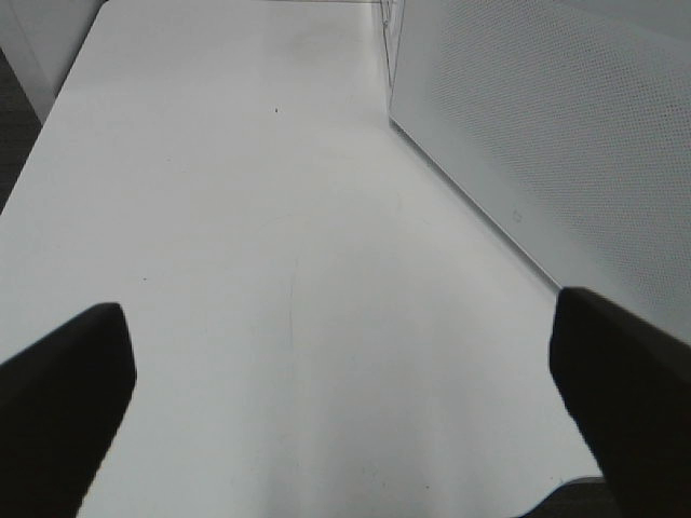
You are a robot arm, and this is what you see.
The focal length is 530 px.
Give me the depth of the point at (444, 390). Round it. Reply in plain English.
The camera is separated from the point at (444, 390) by 0.37 metres.
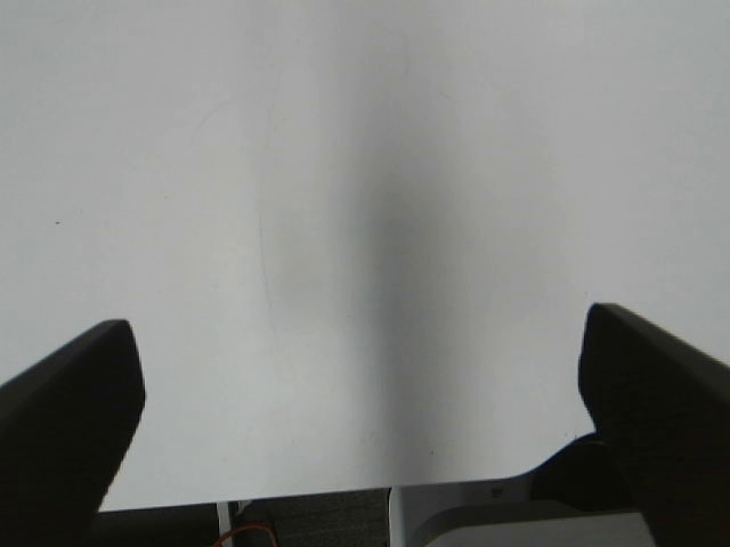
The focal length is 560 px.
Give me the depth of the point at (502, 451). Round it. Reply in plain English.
The camera is separated from the point at (502, 451) by 0.34 metres.
